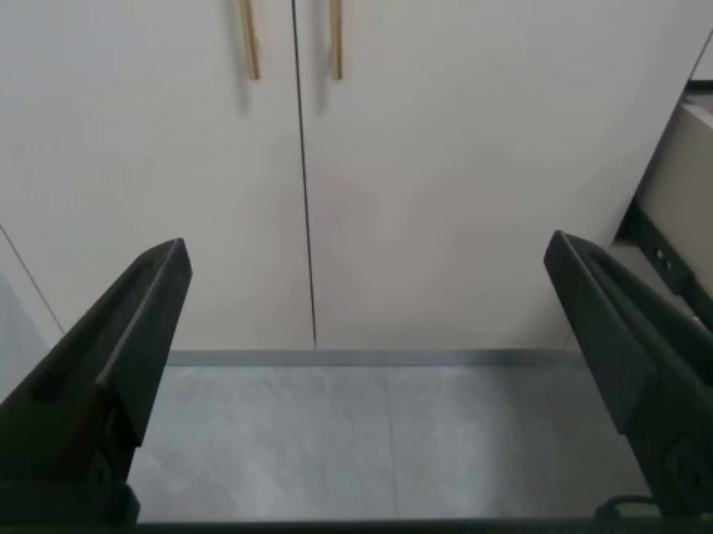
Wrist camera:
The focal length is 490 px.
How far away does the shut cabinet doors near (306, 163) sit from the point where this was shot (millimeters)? It's about 551 millimeters away.
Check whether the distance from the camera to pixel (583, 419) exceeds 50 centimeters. yes
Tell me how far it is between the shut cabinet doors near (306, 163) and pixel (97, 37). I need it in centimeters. Estimated: 24.5 centimeters.
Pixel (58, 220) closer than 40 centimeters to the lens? no
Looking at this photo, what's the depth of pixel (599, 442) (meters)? It's roughly 0.770 meters from the lens.
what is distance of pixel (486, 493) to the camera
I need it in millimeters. About 705 millimeters.
